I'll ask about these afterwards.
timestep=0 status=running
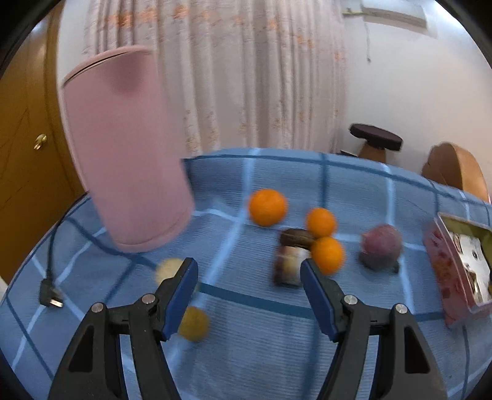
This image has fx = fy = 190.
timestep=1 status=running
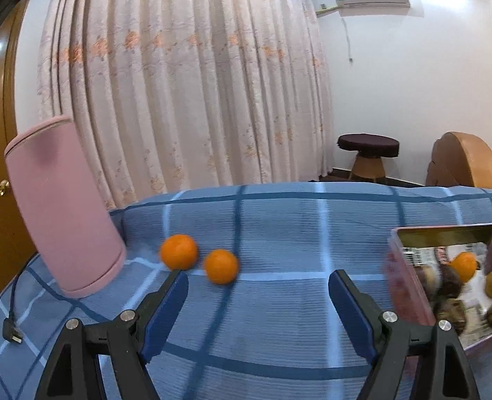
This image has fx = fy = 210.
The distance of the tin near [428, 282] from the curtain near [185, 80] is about one thousand one hundred ninety-three millimetres.
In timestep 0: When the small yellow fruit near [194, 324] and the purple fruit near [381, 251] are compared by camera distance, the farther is the purple fruit.
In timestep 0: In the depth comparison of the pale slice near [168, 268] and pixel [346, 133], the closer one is the pale slice near [168, 268].
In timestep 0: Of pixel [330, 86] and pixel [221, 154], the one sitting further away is pixel [330, 86].
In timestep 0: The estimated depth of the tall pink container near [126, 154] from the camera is one hundred forty-nine millimetres.
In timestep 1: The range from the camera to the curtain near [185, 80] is nine hundred sixty-four millimetres.
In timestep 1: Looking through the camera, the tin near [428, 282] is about one hundred twenty-seven millimetres away.
